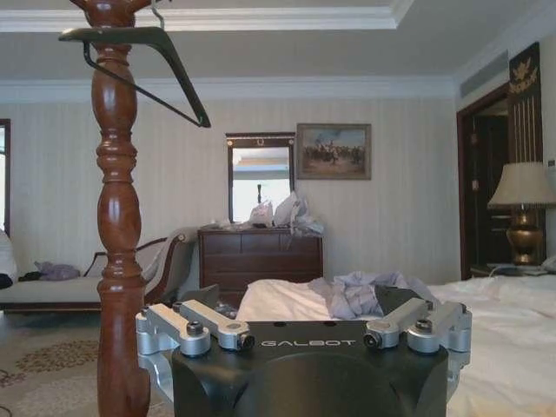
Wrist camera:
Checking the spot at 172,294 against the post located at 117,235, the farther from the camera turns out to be the spot at 172,294.
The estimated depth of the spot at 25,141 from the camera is 366 centimeters.
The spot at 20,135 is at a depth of 366 centimeters.
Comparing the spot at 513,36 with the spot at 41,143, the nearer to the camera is the spot at 513,36.
